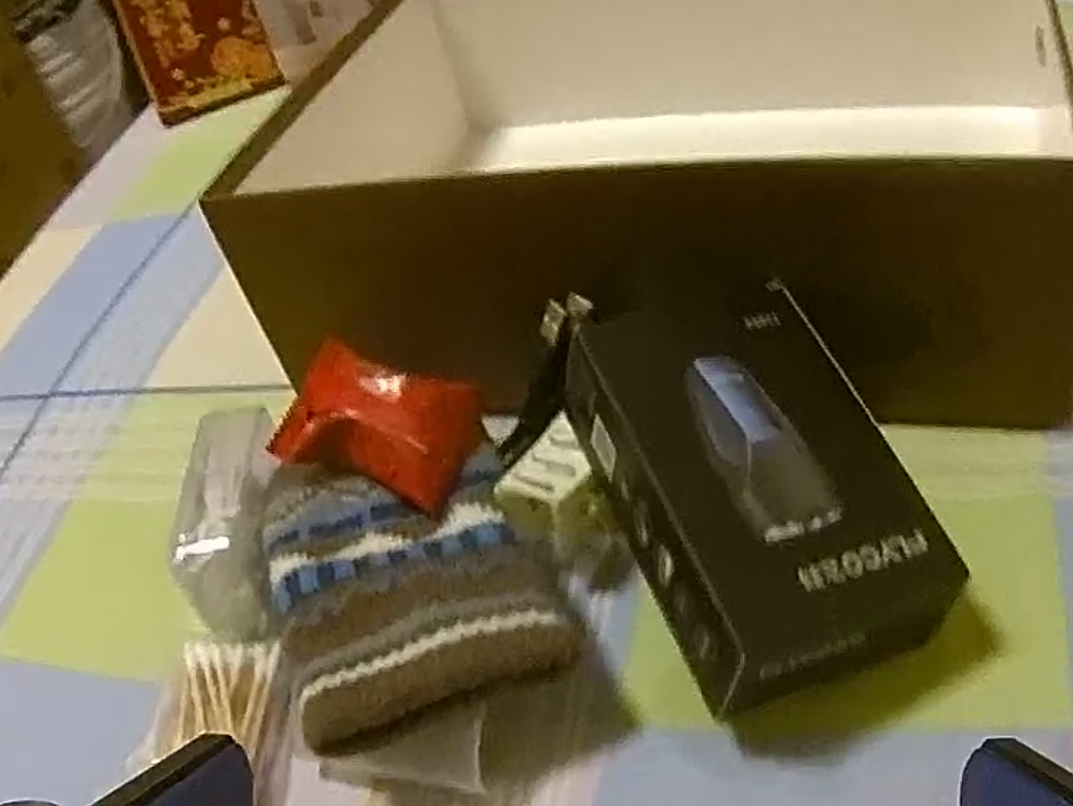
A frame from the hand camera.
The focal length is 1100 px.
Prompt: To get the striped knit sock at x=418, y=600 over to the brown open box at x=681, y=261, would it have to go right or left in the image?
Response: right

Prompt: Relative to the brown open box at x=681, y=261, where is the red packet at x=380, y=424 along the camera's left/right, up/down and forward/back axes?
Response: left 10.5 cm, down 5.9 cm and back 1.2 cm

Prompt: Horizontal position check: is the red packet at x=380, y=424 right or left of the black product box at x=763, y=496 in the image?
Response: left

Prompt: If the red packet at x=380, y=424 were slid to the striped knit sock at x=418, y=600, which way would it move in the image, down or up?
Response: down

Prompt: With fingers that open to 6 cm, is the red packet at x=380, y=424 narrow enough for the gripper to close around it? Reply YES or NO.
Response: YES

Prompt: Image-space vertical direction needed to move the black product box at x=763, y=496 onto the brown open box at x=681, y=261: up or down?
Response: up

